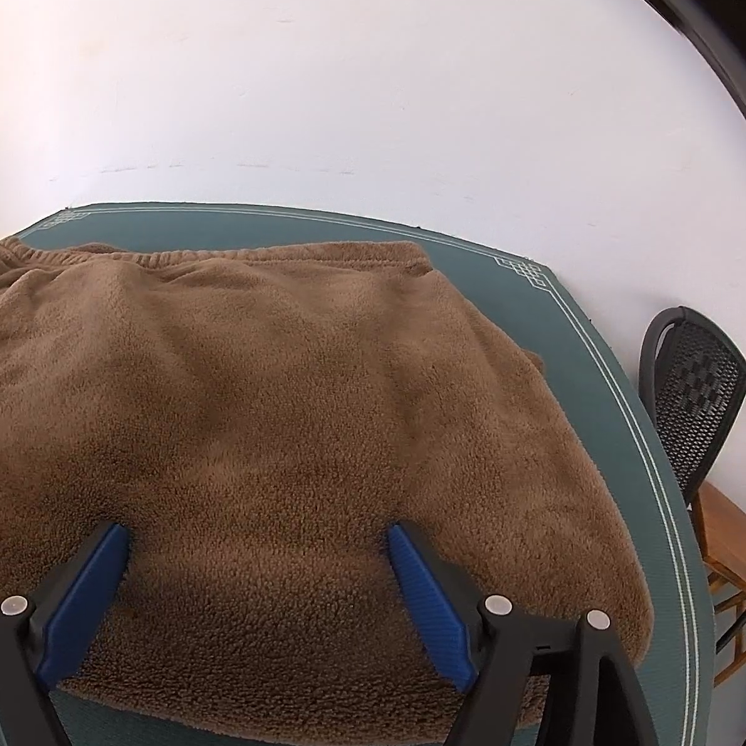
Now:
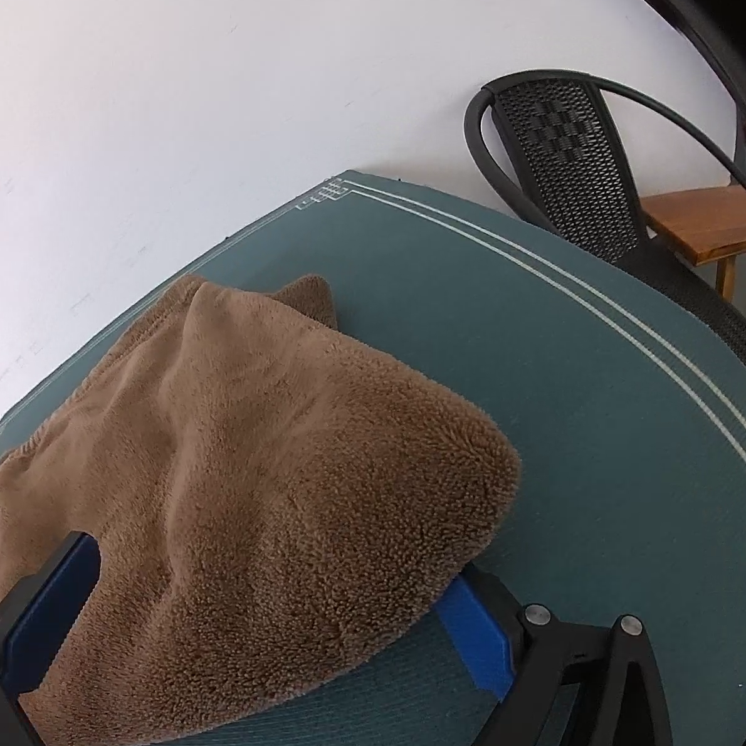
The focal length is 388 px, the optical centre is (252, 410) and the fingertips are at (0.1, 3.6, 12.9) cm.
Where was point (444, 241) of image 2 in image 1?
[609, 409]
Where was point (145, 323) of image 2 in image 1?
[361, 252]
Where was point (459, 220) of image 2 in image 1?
[624, 400]
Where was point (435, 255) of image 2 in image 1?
[600, 416]
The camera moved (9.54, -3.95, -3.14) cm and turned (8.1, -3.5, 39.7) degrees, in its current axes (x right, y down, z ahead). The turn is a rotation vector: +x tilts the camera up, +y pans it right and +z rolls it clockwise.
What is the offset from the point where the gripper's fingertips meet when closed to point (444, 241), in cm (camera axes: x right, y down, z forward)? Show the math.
In image 1: (609, 409)
Lens distortion: too large to triangulate
Estimated depth: about 22.9 cm
Right of the camera: about 13.5 cm
Down from the camera: about -11.9 cm
From the fingertips = (right, down, depth) - fingertips = (13.5, -11.9, 22.9) - (0.1, 3.6, 12.9) = (13.4, -15.5, 10.0) cm
Between the fingers? no
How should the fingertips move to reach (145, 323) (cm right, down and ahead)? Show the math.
In image 1: (361, 252)
Lens distortion: significant, but it mostly cancels in the depth
Without the rotation = (361, 252) rotated by (-8.1, 3.5, -39.7) degrees = (275, 269)
Disparity in x = 275 - 145 = 130 px
Pixels from centre = 275 - 252 = 23 px
Depth = (focal length * move right - pixels from centre * move ahead) / disparity = (388 * 9.54 - 23 * (-3.14)) / 130 = (3701.52 - (-72.22)) / 130 = 3773.74 / 130 = 29.0 cm
Right of the camera: about -8.4 cm
Down from the camera: about -6.8 cm
From the fingertips = (right, down, depth) - fingertips = (-8.4, -6.8, 29.0) - (0.1, 3.6, 12.9) = (-8.5, -10.4, 16.1) cm
Between the fingers? no
